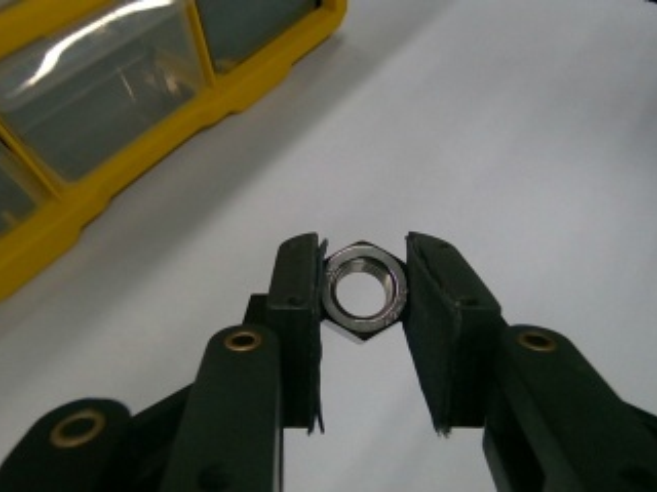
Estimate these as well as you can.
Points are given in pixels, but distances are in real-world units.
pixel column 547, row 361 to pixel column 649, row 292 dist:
23.0 centimeters.
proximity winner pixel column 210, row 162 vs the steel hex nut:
The steel hex nut.
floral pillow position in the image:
No floral pillow in view.
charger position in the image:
Not in this picture.
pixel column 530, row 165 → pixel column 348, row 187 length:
12.0 centimeters.
